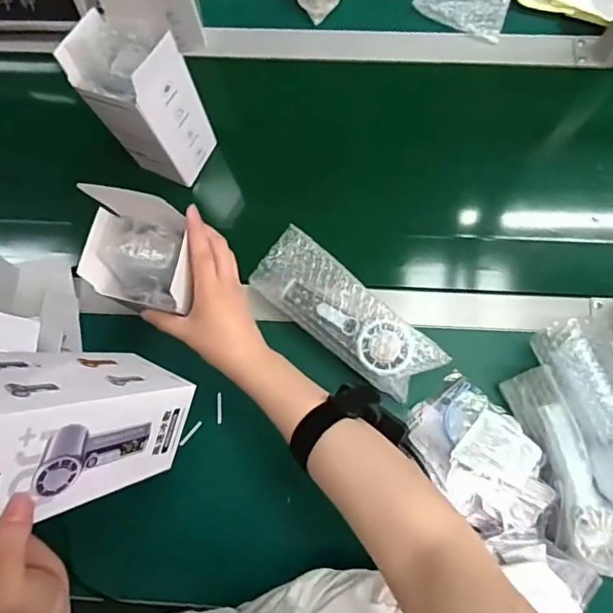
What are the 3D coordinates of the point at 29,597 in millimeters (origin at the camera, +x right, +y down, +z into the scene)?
(-148, 155, 292)

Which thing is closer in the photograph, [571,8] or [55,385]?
[55,385]

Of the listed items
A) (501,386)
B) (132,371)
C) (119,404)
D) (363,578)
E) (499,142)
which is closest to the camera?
(119,404)

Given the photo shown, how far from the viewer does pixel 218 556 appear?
557 mm

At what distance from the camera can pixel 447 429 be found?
54.0cm

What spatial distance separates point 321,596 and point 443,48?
641 mm

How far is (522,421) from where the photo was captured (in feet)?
1.796

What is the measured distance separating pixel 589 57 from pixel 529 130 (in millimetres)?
138

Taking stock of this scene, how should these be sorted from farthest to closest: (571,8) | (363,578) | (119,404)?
1. (571,8)
2. (363,578)
3. (119,404)

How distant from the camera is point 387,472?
0.375 metres

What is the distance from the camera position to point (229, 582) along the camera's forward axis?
0.551m

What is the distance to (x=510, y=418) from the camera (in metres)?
0.549

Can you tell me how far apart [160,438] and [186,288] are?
0.124m

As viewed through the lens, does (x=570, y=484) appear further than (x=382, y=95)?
No

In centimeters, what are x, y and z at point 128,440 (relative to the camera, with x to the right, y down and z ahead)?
(-12.1, 9.0, 36.4)

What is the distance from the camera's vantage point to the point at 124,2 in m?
0.469

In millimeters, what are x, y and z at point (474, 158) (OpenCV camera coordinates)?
(263, -231, 803)

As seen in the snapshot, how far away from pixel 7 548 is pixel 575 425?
1.544 ft

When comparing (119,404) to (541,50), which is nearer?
(119,404)

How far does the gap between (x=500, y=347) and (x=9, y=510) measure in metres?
0.471

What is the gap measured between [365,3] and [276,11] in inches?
4.72

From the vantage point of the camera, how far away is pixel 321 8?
0.675 m

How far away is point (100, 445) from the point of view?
341 mm
